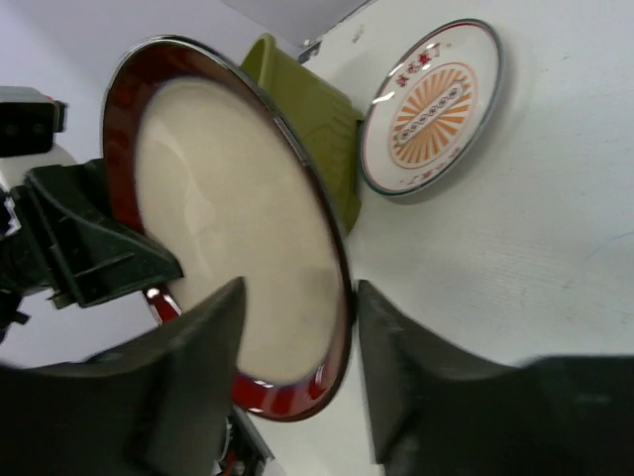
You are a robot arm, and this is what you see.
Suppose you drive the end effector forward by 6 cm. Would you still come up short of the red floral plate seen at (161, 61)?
yes
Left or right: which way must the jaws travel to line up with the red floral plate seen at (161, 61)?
The red floral plate seen at (161, 61)? left.
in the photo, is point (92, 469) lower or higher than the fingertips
Point (92, 469) is lower in the photo.
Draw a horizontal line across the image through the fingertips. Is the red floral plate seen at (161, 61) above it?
Yes.
